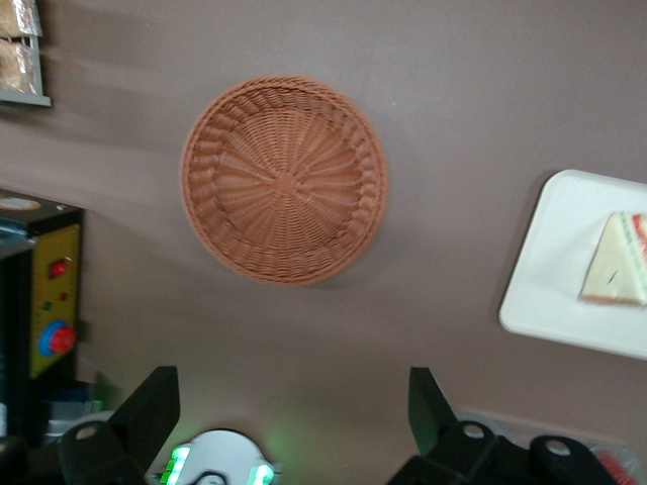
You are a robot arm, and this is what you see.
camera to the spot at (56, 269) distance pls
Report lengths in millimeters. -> 587 millimeters.
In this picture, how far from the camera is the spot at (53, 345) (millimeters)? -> 607 millimeters.
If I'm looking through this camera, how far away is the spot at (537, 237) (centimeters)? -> 60.0 centimeters.
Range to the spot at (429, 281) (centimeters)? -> 63.2 centimeters.
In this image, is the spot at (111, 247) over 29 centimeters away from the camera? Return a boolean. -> True
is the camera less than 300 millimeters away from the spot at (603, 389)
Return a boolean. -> False
